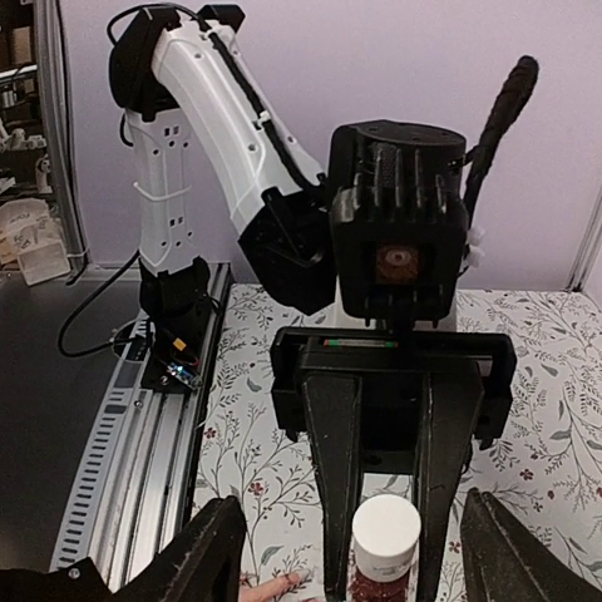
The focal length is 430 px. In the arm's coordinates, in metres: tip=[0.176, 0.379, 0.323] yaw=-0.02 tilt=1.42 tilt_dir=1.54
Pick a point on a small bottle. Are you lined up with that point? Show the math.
Small bottle: at (388, 519)
Going straight down, the gripper lands at: (349, 516)
Offset right in the image ~ 0.008 m
Offset up in the image ~ -0.004 m
Image right, in the arm's axes = (cos(yaw), sin(yaw)) = (cos(-0.02), sin(-0.02)) = (1.000, -0.020)
Image up, in the arm's axes = (-sin(yaw), cos(yaw)) = (0.020, 1.000)
Move = offset right * image right + offset up * image up = 0.008 * (1.000, -0.020) + (-0.004) * (0.020, 1.000) = (0.008, -0.004) m
Target = tip + move = (0.176, 0.379) + (0.008, -0.004) = (0.184, 0.375) m
Length of the move = sqrt(0.008**2 + (-0.004)**2) = 0.009 m
Lined up (within 0.02 m)? 0.009 < 0.02, so yes
